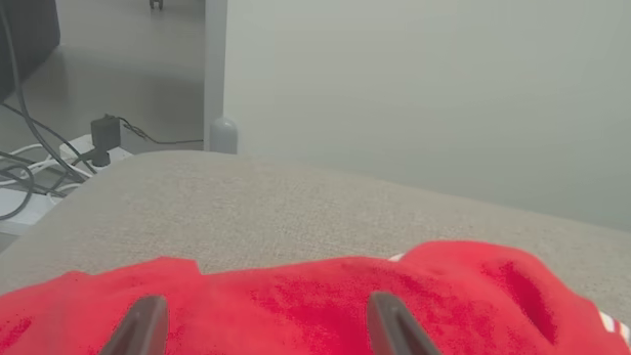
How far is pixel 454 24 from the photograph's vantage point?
588 mm

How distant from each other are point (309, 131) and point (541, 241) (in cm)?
40.7

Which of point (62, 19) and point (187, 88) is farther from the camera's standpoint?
point (62, 19)

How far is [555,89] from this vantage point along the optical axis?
23.71 inches

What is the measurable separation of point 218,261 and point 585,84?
488mm

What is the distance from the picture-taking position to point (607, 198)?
0.655 metres

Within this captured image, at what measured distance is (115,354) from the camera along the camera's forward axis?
0.080m

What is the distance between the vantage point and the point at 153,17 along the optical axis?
6.101ft

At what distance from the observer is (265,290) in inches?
5.77

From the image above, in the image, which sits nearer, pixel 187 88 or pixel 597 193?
pixel 597 193

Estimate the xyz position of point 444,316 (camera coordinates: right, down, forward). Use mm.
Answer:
(32, 35, 128)

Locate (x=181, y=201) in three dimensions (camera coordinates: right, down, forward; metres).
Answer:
(-0.092, 0.016, 0.340)

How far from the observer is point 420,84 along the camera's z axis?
63.4 cm

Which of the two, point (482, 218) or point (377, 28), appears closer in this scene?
point (482, 218)

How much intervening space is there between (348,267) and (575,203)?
60.7 cm

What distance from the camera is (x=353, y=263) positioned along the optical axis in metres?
0.148

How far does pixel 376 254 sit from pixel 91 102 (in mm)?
1194

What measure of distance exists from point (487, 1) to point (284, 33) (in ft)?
0.755

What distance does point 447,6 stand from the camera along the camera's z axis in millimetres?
580

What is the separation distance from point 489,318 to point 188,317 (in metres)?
0.080

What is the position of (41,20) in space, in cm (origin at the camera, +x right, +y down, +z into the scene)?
(-74.9, -42.9, 136.9)

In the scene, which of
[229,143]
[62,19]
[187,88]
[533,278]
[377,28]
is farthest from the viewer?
[62,19]

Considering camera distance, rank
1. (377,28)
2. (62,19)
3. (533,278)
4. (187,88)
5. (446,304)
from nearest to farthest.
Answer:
1. (446,304)
2. (533,278)
3. (377,28)
4. (187,88)
5. (62,19)
